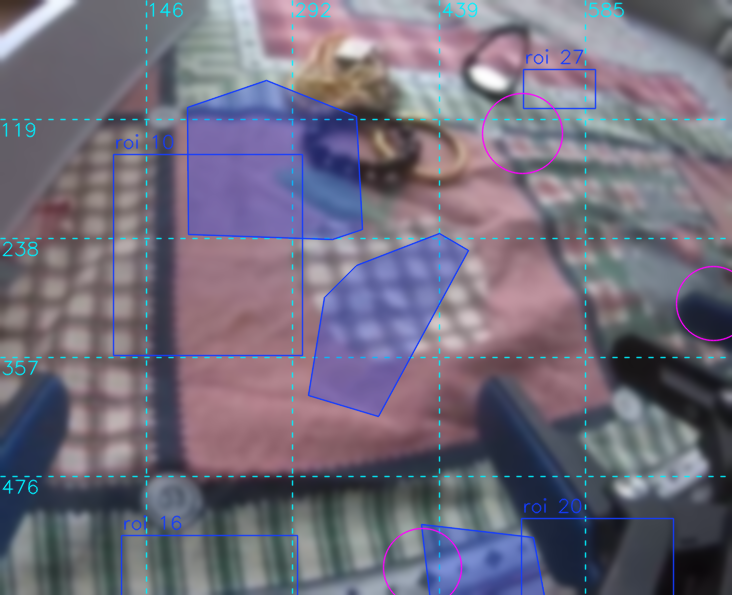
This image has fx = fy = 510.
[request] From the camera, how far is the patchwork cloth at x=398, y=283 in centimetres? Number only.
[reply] 27.7
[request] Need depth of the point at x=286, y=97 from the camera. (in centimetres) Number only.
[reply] 34.0
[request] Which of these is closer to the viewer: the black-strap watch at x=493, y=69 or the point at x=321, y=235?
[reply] point at x=321, y=235
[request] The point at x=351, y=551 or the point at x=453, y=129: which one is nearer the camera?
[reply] point at x=351, y=551
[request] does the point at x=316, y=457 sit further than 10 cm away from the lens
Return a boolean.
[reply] true
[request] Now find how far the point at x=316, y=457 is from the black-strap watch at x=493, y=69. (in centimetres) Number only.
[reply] 38.8
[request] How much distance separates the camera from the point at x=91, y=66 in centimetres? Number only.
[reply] 23.6
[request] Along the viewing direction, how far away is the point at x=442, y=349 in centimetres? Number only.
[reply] 25.0
